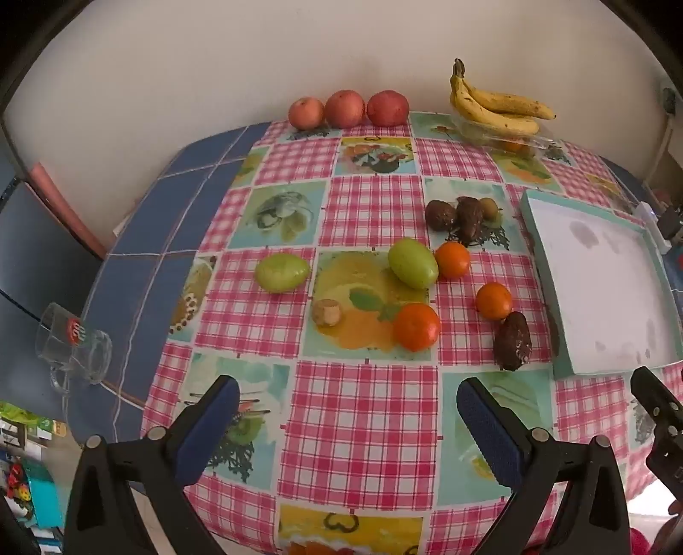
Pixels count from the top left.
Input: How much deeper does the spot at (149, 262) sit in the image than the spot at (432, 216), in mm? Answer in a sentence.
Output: The spot at (149, 262) is 63mm farther back.
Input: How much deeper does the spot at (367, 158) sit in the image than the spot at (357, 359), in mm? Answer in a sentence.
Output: The spot at (367, 158) is 125mm farther back.
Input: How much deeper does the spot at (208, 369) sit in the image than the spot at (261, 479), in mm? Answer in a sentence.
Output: The spot at (208, 369) is 58mm farther back.
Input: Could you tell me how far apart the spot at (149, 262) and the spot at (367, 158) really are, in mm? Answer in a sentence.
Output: I get 372mm.
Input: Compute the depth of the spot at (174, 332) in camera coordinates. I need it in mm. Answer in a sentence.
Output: The depth is 259mm.
